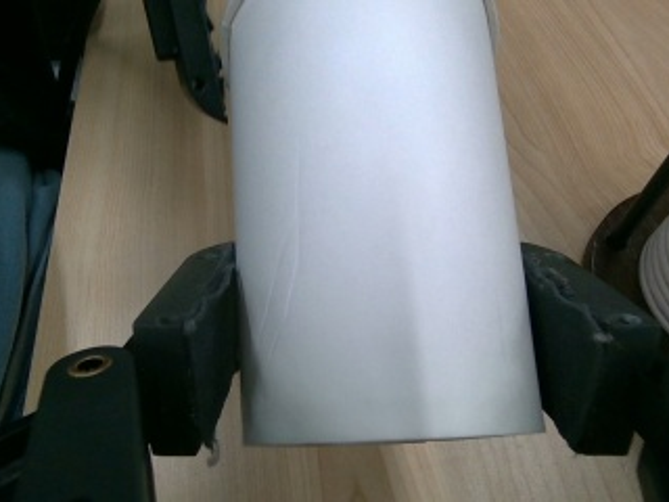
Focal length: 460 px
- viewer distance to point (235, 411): 18cm
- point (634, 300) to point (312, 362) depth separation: 11cm
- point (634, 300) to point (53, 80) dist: 36cm
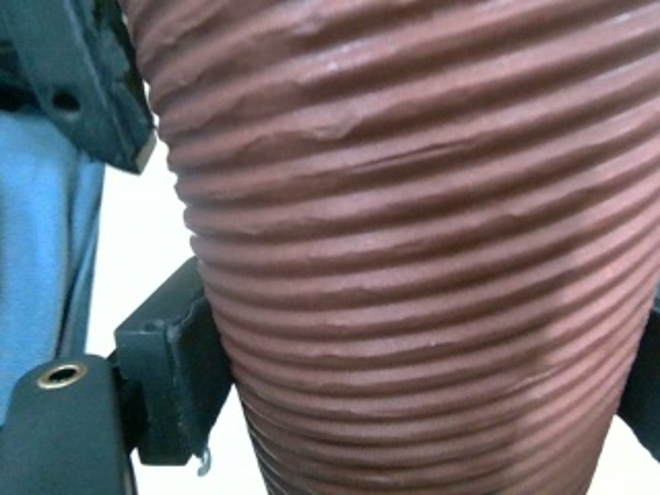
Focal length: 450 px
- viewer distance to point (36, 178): 21cm
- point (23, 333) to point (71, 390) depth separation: 10cm
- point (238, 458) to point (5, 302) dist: 10cm
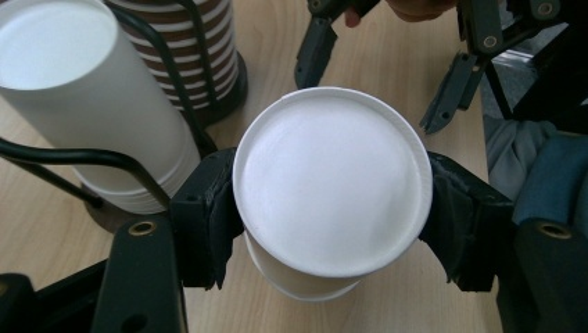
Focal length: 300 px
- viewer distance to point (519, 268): 6cm
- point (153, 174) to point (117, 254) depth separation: 12cm
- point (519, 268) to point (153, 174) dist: 18cm
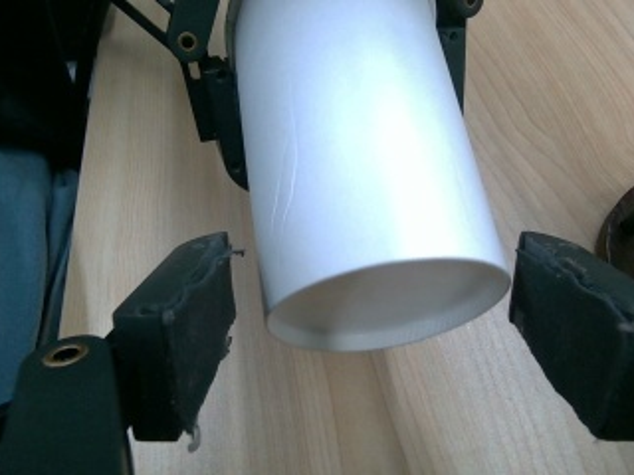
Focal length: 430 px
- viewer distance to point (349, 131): 8cm
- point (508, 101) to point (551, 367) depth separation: 16cm
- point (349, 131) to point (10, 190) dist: 22cm
